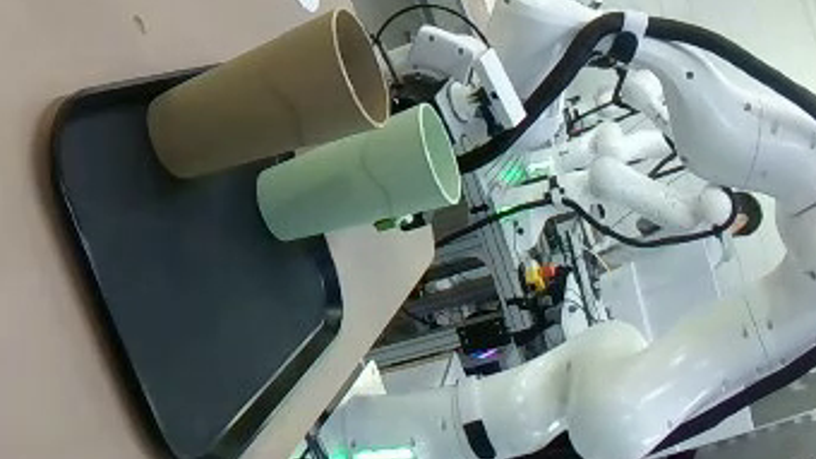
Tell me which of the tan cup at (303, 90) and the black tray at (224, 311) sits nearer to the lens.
tan cup
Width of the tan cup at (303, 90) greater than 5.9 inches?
No
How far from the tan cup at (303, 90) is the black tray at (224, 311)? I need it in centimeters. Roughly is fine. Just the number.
19
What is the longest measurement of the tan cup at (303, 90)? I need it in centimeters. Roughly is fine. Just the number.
17
